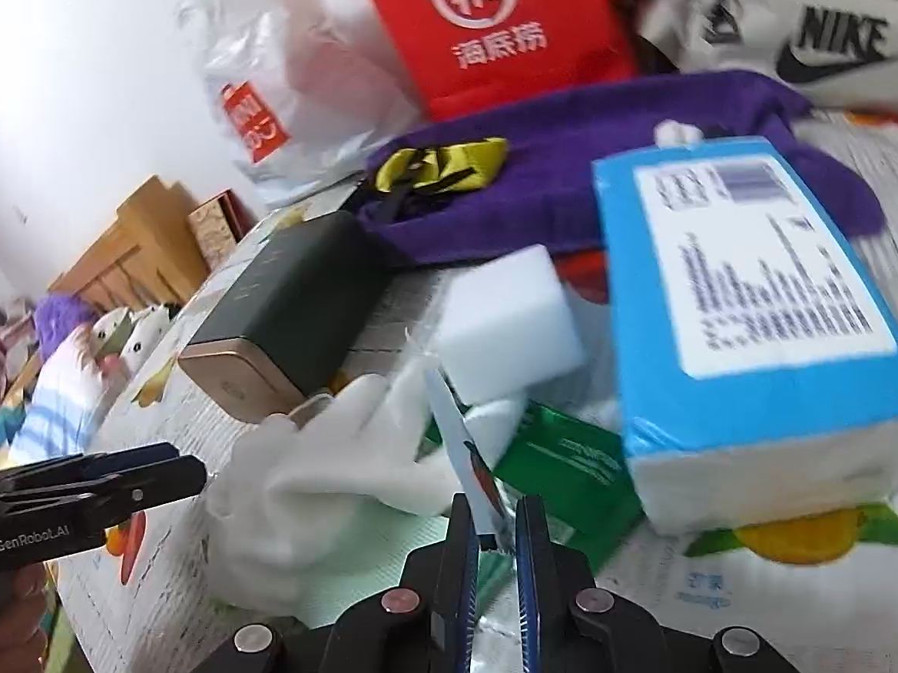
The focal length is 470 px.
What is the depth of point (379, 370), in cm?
25.3
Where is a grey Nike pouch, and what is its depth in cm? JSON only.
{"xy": [813, 39], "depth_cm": 23.9}
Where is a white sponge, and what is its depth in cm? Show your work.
Pixel: (506, 334)
Endpoints: (438, 354), (566, 302)
Size in the image = √((566 - 438)² + (354 - 302)²) = 138 px
Physical size ≈ 4.9 cm
Depth = focal length · physical size / size in the image = 470 · 4.9 / 138 = 16.7 cm
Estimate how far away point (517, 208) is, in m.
0.241
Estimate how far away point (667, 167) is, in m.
0.174
